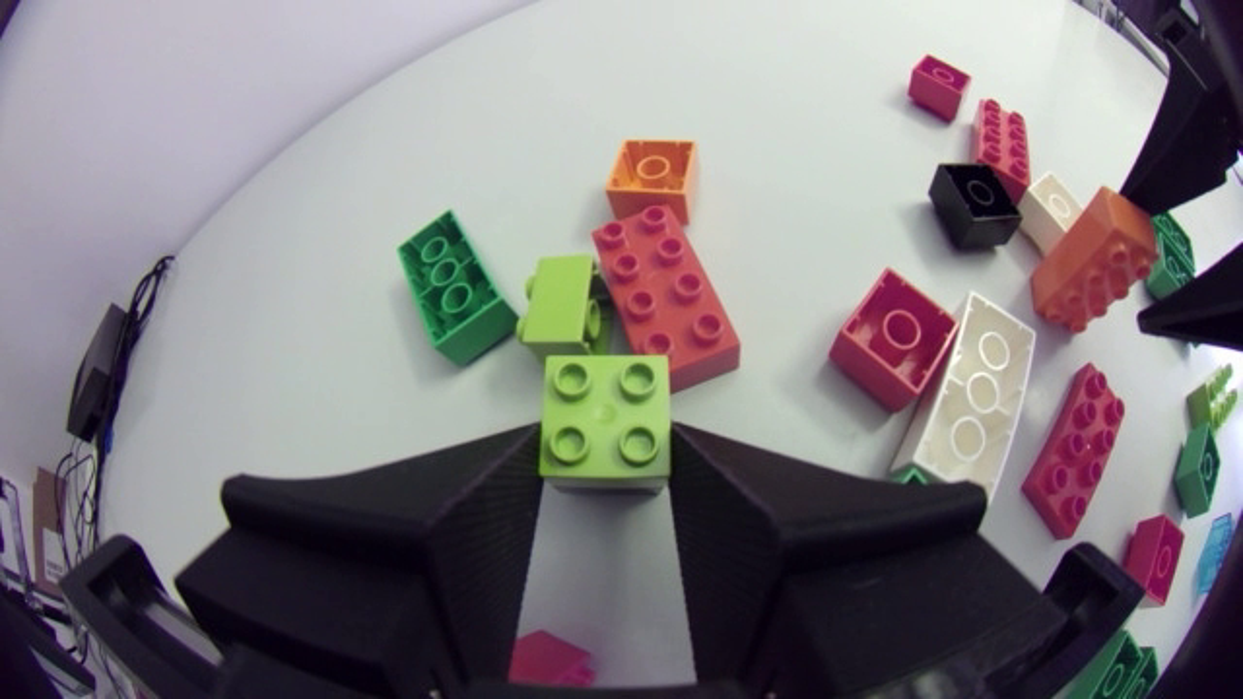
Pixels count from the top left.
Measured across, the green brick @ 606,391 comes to 3 centimeters.
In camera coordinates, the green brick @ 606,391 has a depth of 11 centimeters.
